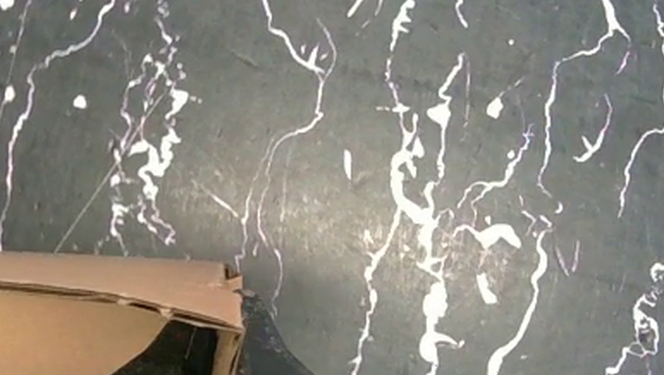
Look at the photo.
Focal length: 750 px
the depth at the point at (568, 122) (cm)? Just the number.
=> 29.1
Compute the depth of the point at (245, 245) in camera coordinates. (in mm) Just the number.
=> 274
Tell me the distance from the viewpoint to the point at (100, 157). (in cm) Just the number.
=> 27.1
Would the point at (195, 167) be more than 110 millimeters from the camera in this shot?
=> Yep
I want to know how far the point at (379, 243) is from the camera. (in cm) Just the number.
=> 27.9
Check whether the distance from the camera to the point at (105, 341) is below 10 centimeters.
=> Nope
